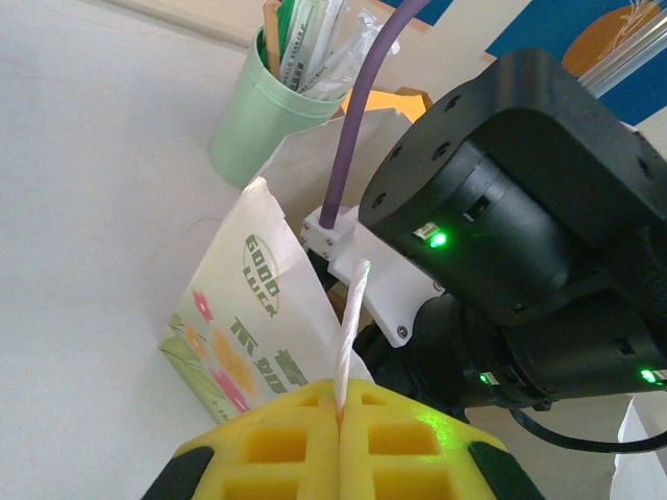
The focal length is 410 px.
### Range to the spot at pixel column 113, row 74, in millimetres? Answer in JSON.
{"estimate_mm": 468}

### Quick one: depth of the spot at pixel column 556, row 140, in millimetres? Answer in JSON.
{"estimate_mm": 97}

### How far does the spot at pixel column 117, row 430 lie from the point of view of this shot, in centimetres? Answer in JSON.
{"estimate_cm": 31.8}

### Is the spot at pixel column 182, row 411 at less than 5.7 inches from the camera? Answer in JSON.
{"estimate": false}

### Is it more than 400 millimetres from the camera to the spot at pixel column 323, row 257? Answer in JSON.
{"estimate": false}

